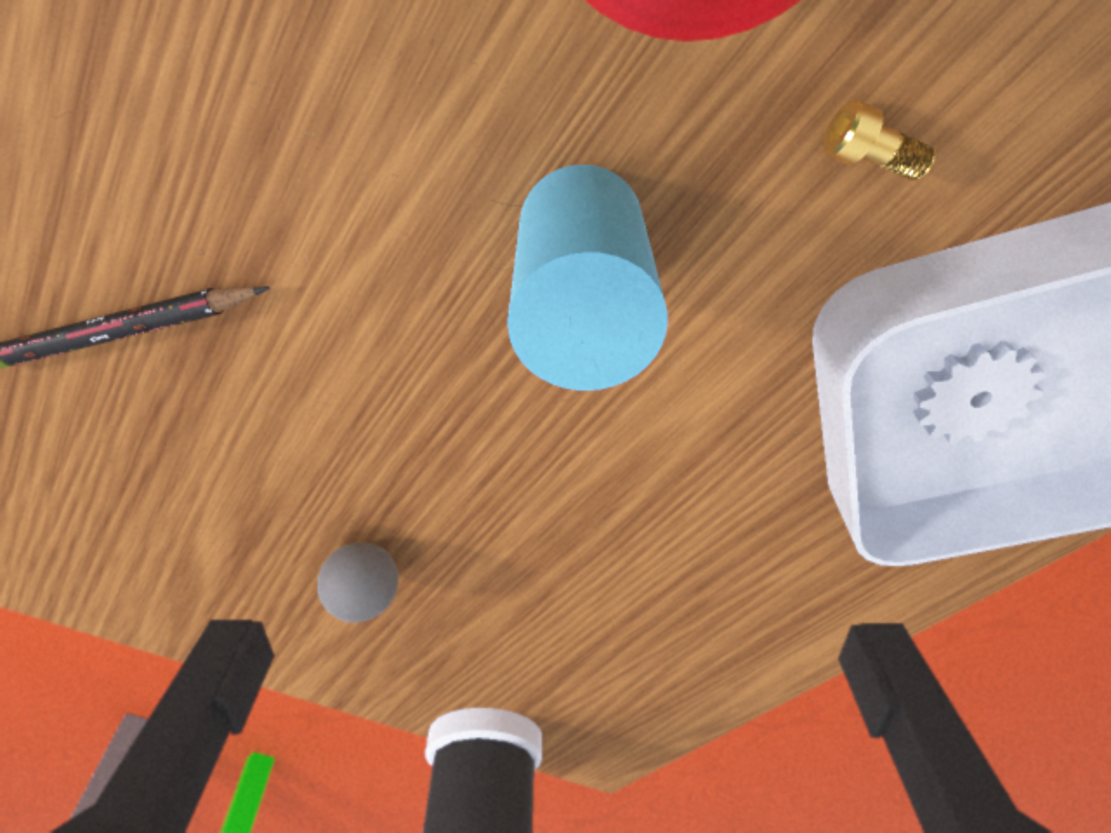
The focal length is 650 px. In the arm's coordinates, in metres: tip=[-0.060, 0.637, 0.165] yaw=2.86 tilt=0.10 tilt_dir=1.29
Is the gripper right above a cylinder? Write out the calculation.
Cylinder: pixel (585, 282)
Where the gripper would land: (557, 324)
Error right in the image: about 0.008 m
Error up in the image: about 0.014 m
Image right, in the arm's axes = (cos(yaw), sin(yaw)) = (cos(2.86), sin(2.86)) = (-0.961, 0.278)
Image up, in the arm's axes = (-sin(yaw), cos(yaw)) = (-0.278, -0.961)
Move = error right * image right + error up * image up = 0.008 * (-0.961, 0.278) + 0.014 * (-0.278, -0.961) = (-0.012, -0.011) m
Goal = tip + move = (-0.060, 0.637) + (-0.012, -0.011) = (-0.072, 0.626) m
Distance to move = sqrt((-0.012)^2 + (-0.011)^2) = 0.016 m
Lined up (within 0.02 m)? 0.016 < 0.02, so yes
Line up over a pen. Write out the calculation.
Pen: pixel (122, 325)
Where the gripper would land: (557, 324)
Error right in the image: about -0.179 m
Error up in the image: about -0.038 m
Image right, in the arm's axes = (cos(yaw), sin(yaw)) = (cos(2.86), sin(2.86)) = (-0.961, 0.278)
Image up, in the arm's axes = (-sin(yaw), cos(yaw)) = (-0.278, -0.961)
Move = error right * image right + error up * image up = -0.179 * (-0.961, 0.278) + (-0.038) * (-0.278, -0.961) = (0.183, -0.013) m
Goal = tip + move = (-0.060, 0.637) + (0.183, -0.013) = (0.123, 0.624) m
Distance to move = sqrt(0.183^2 + (-0.013)^2) = 0.183 m
Lined up before the move (within 0.02 m)? 0.183 >= 0.02, so no
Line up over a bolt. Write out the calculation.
Bolt: pixel (875, 143)
Where the gripper would land: (557, 324)
Error right in the image: about 0.106 m
Error up in the image: about 0.035 m
Image right, in the arm's axes = (cos(yaw), sin(yaw)) = (cos(2.86), sin(2.86)) = (-0.961, 0.278)
Image up, in the arm's axes = (-sin(yaw), cos(yaw)) = (-0.278, -0.961)
Move = error right * image right + error up * image up = 0.106 * (-0.961, 0.278) + 0.035 * (-0.278, -0.961) = (-0.112, -0.004) m
Goal = tip + move = (-0.060, 0.637) + (-0.112, -0.004) = (-0.172, 0.633) m
Distance to move = sqrt((-0.112)^2 + (-0.004)^2) = 0.112 m
Lined up before the move (within 0.02 m)? 0.112 >= 0.02, so no
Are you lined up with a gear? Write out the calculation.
Gear: pixel (971, 377)
Where the gripper would land: (557, 324)
Error right in the image: about 0.180 m
Error up in the image: about -0.064 m
Image right, in the arm's axes = (cos(yaw), sin(yaw)) = (cos(2.86), sin(2.86)) = (-0.961, 0.278)
Image up, in the arm's axes = (-sin(yaw), cos(yaw)) = (-0.278, -0.961)
Move = error right * image right + error up * image up = 0.180 * (-0.961, 0.278) + (-0.064) * (-0.278, -0.961) = (-0.155, 0.112) m
Goal = tip + move = (-0.060, 0.637) + (-0.155, 0.112) = (-0.215, 0.749) m
Distance to move = sqrt((-0.155)^2 + 0.112^2) = 0.191 m
Lined up (within 0.02 m)? 0.191 >= 0.02, so no
